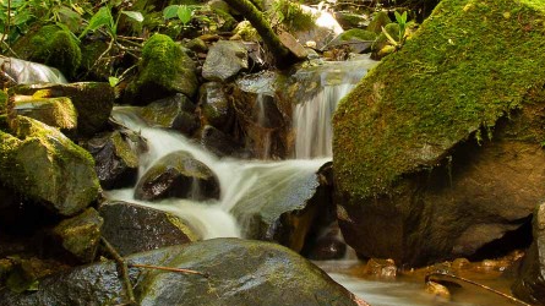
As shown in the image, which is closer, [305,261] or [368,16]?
[305,261]

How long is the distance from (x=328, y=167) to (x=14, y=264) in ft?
9.37

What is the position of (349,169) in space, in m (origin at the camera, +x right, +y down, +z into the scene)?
(0.61, 0.13, 5.25)

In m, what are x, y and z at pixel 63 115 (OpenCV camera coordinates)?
(-1.58, -0.29, 5.36)

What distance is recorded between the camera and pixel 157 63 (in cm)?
781

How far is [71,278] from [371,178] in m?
2.20

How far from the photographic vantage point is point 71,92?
19.7 feet

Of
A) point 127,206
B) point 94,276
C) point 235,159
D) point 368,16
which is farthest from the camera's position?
point 368,16

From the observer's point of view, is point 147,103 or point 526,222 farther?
point 147,103

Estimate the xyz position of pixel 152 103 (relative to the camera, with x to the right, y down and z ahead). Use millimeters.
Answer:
(-1334, -561, 7814)

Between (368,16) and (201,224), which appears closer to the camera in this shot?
(201,224)

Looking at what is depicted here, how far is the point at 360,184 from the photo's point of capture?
16.9 feet

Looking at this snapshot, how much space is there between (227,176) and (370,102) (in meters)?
2.16

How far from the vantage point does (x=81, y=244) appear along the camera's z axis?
4.48m

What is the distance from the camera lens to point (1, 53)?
21.0ft

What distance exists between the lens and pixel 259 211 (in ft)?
19.5

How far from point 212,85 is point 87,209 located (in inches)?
136

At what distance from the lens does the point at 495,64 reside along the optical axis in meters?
4.78

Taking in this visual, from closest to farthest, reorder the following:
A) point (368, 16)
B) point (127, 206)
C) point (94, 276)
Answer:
point (94, 276) → point (127, 206) → point (368, 16)

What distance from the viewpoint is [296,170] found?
662 cm

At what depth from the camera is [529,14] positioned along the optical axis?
4795 mm

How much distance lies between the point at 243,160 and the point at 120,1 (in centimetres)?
289

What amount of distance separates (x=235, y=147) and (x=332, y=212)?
1.83 m
